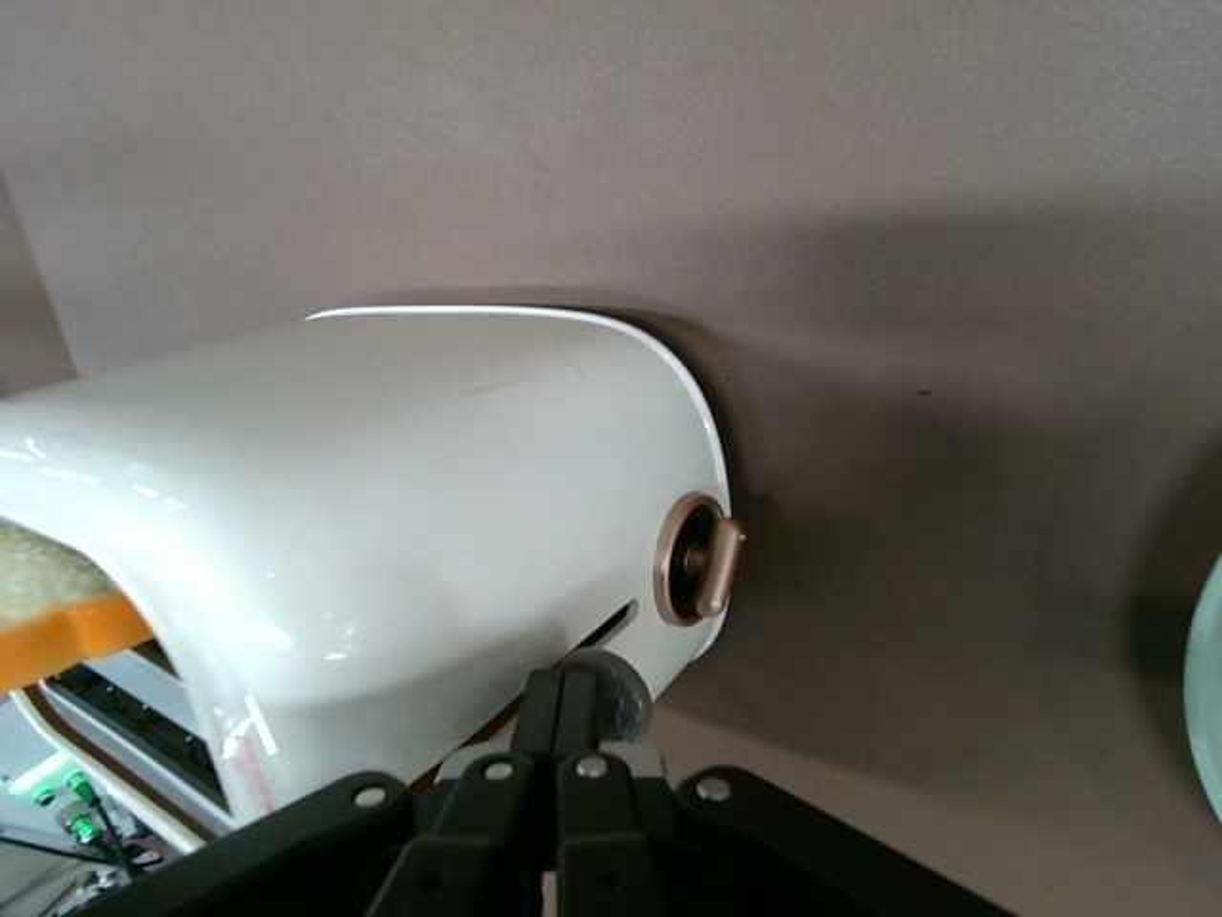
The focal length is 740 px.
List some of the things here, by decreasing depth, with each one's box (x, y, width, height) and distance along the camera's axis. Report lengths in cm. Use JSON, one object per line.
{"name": "orange sponge", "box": [0, 522, 153, 168], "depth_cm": 16.1}
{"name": "white toaster", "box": [0, 306, 741, 517], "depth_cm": 13.7}

